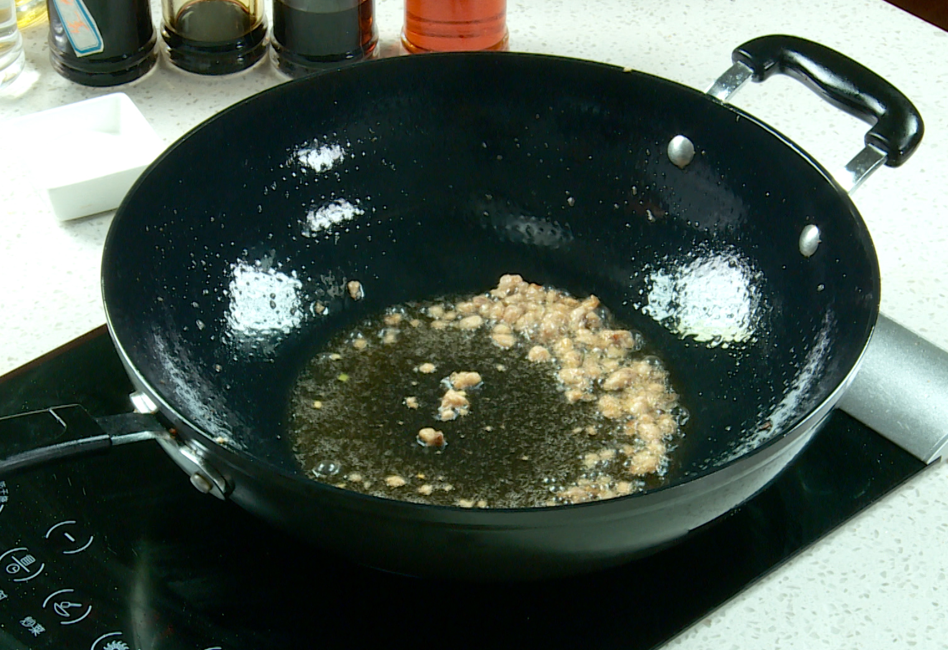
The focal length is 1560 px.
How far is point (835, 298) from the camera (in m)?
0.663
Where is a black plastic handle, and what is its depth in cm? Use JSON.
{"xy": [841, 89], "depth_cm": 70.4}
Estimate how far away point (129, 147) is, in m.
0.768
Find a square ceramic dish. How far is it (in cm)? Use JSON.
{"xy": [86, 152], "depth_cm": 76.3}
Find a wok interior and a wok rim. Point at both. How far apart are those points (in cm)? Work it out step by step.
Wok interior: at (485, 218), depth ≈ 78.2 cm
Wok rim: at (692, 478), depth ≈ 53.2 cm
Gap across the image ≈ 12.6 cm
Depth gap = 78.2 - 53.2 = 25.0 cm
Total distance = √(gap across the image² + depth gap²) = √(12.6² + 25.0²) = 28.0 cm
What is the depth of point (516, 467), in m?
0.659
